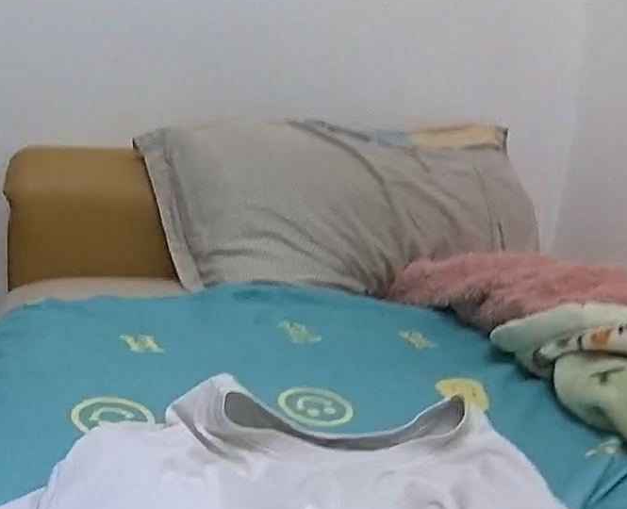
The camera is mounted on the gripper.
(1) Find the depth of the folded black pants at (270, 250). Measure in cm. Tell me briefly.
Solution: I can't see the folded black pants here.
(2) Locate a teal bed sheet and estimate the distance from the camera (cm).
Solution: (100, 343), 75.8 cm
(3) What's the z-distance of the grey pillow at (334, 213) from the camera (cm)? Tell me briefly.
Solution: It's about 106.8 cm away.
